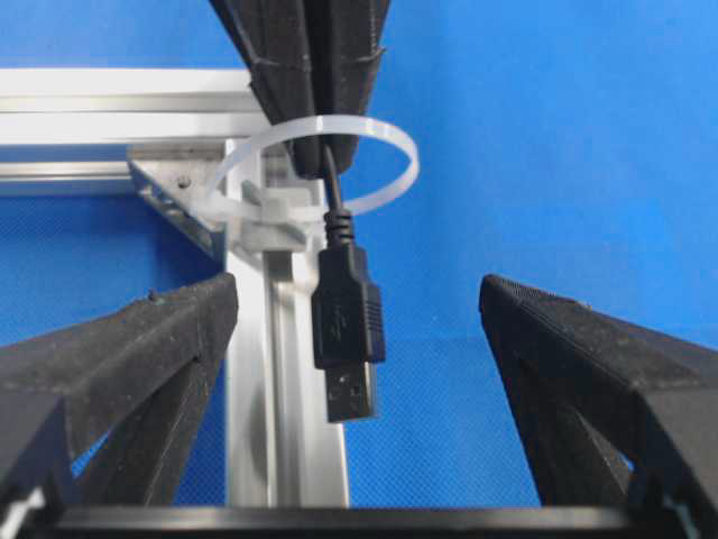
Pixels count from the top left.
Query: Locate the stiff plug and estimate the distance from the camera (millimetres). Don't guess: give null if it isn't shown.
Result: (346, 326), 159 millimetres
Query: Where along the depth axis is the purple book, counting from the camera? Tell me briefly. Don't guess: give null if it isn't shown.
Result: null
